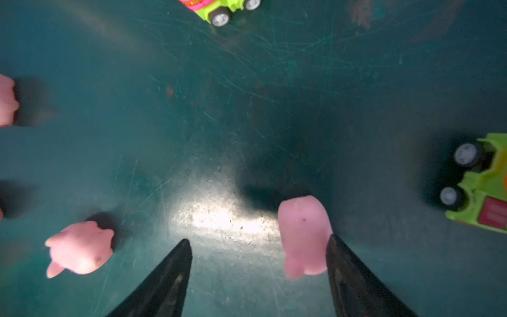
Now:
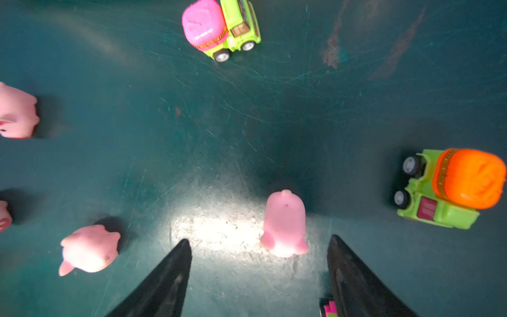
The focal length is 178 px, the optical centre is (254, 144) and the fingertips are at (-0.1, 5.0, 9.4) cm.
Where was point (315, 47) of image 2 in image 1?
[340, 0]
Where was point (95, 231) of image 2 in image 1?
[84, 230]
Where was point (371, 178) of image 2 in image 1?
[410, 170]
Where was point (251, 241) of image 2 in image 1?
[259, 242]
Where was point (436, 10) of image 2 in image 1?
out of view
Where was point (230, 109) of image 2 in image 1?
[232, 86]
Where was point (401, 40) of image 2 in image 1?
out of view
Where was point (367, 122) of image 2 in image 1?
[408, 99]
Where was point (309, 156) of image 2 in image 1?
[329, 144]
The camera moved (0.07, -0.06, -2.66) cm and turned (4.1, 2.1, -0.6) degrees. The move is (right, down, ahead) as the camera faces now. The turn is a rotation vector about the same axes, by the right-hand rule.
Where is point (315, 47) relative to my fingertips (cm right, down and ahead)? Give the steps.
In image 1: (340, 0)
Lens distortion: small
Corrected for the turn = (340, 0) rotated by (-4.1, -2.1, 0.6) degrees = (329, 23)
Disparity in y = 23 − 47 = -24 px
Pixels from centre = 23 − 144 = -121 px
Depth = (focal length × move down − pixels from centre × move ahead) / disparity = (178 × (-0.06) − (-121) × (-2.66)) / (-24) = (-10.68 − 321.86) / (-24) = -332.54 / (-24) = 13.9 cm
Right of the camera ≈ 4.7 cm
Down from the camera ≈ -7.1 cm
From the fingertips = (right, down, depth) − fingertips = (4.7, -7.1, 13.9) − (-0.1, 5.0, 9.4) = (4.8, -12.1, 4.5) cm
Is that point where the fingertips would close? no
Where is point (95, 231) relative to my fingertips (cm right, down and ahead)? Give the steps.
In image 1: (84, 230)
Lens distortion: small
Corrected for the turn = (84, 230) rotated by (-4.1, -2.1, 0.6) degrees = (63, 248)
Disparity in x = 63 − 95 = -32 px
Pixels from centre = 63 − 254 = -191 px
Depth = (focal length × move right − pixels from centre × move ahead) / disparity = (178 × 0.07 − (-191) × (-2.66)) / (-32) = (12.46 − 508.06) / (-32) = -495.6 / (-32) = 15.5 cm
Right of the camera ≈ -13.9 cm
Down from the camera ≈ 7.1 cm
From the fingertips = (right, down, depth) − fingertips = (-13.9, 7.1, 15.5) − (-0.1, 5.0, 9.4) = (-13.8, 2.1, 6.1) cm
Is that point where the fingertips would close? no
